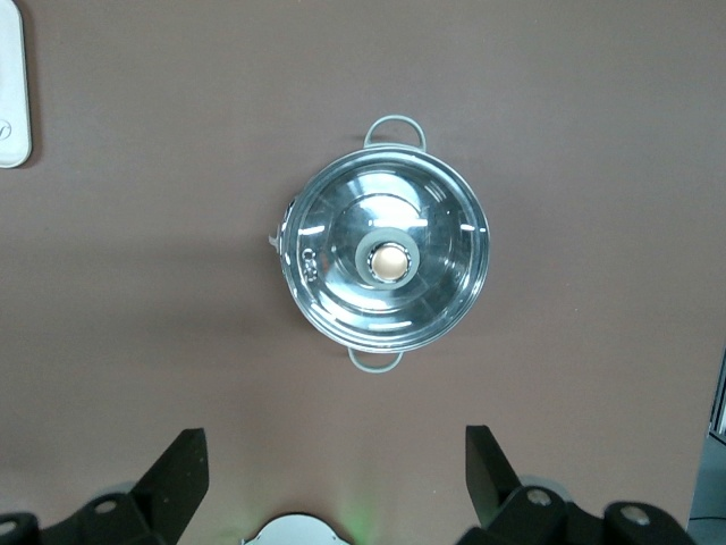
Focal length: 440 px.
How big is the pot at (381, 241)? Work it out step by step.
Real size ≈ 24.6 cm
Edges: (307, 317), (464, 181)
Size in the image = √((464 − 307)² + (317 − 181)²) = 208 px
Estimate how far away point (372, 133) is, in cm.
61.0
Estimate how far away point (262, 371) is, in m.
0.68
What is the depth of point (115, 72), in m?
0.58
